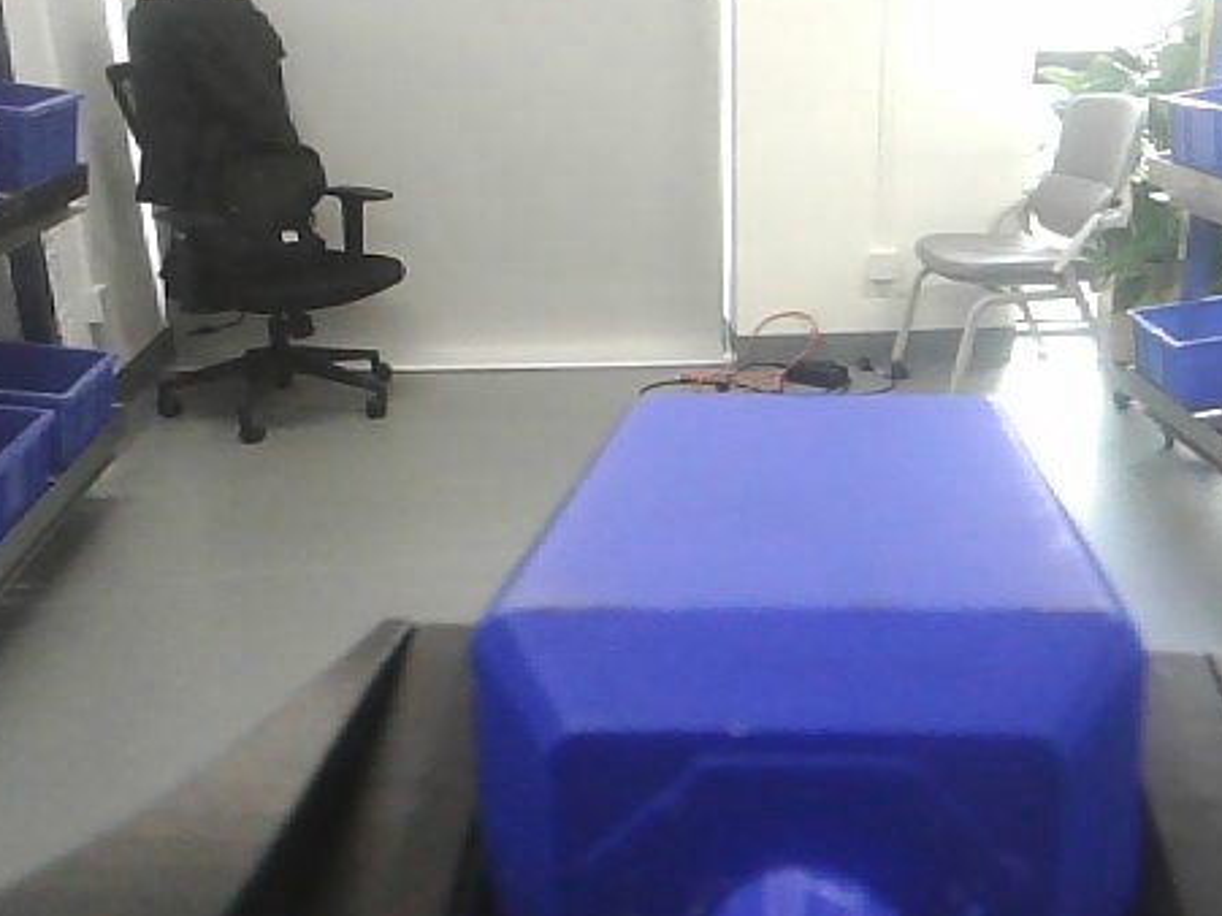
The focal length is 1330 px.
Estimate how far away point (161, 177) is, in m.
3.262
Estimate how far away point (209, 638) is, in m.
2.318
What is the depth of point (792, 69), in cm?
354.3
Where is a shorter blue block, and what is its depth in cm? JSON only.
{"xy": [806, 640], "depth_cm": 7.8}
